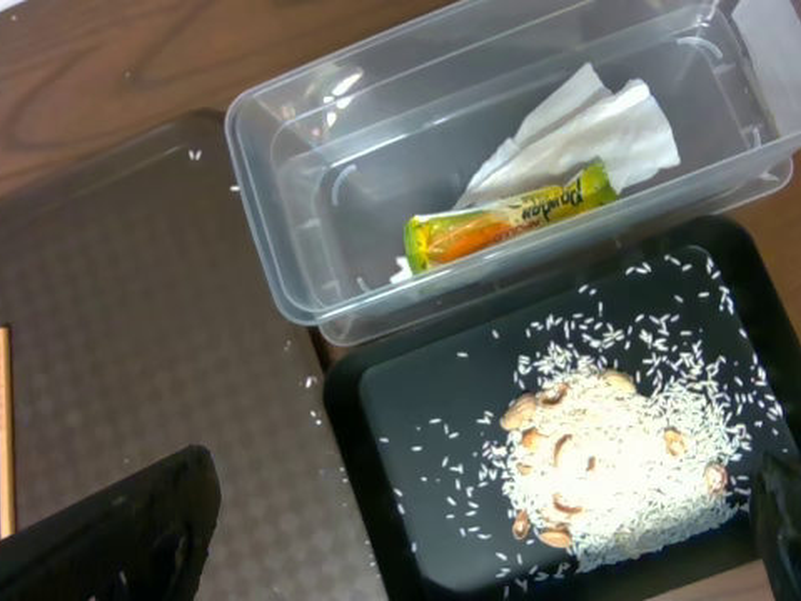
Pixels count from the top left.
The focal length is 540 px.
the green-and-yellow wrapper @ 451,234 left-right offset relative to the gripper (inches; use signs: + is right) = -0.7
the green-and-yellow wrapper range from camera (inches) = 13.0
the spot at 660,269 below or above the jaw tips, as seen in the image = above
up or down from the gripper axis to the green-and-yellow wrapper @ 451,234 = down
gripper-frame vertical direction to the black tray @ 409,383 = down
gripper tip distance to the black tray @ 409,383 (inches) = 10.5
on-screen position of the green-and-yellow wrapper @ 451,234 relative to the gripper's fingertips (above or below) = above
